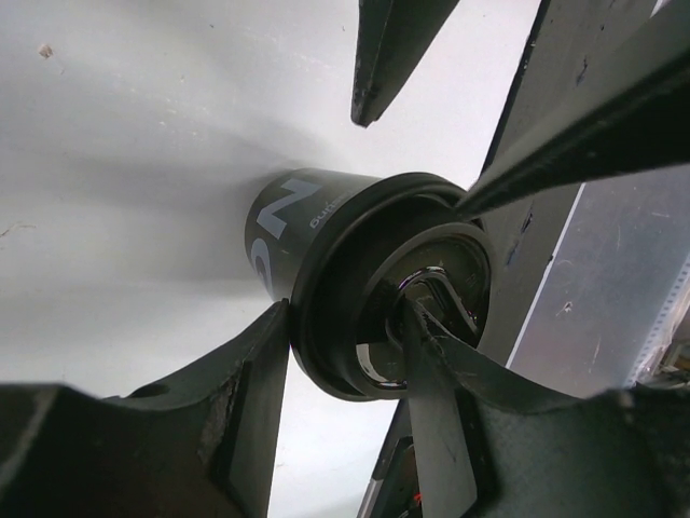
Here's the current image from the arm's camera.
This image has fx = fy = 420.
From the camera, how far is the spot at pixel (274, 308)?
About 13.7 cm
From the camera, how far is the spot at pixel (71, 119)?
About 16.0 cm
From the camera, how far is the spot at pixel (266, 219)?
About 17.7 cm
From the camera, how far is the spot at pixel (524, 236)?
About 34.0 cm
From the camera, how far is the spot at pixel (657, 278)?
About 52.9 cm
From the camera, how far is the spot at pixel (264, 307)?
About 23.7 cm
